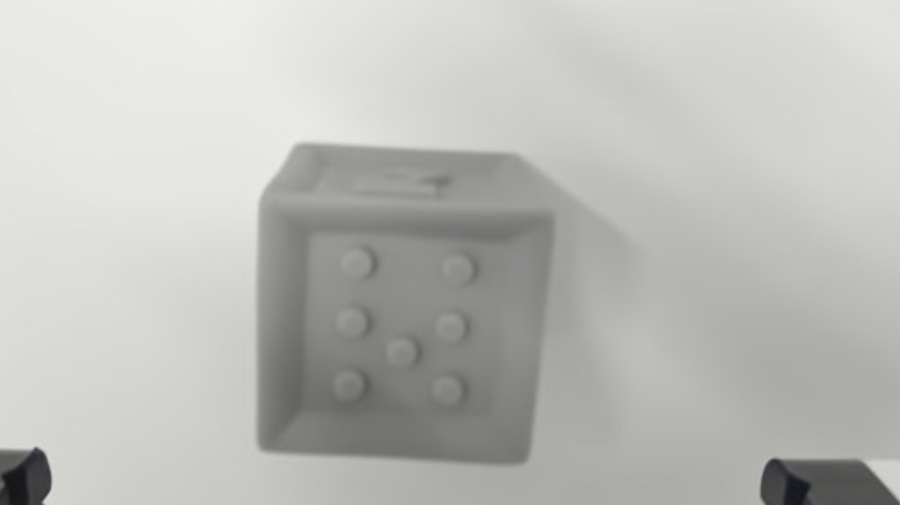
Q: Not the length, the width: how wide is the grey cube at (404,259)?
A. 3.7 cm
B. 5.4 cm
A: B
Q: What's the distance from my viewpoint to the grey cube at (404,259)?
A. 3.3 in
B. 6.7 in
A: B
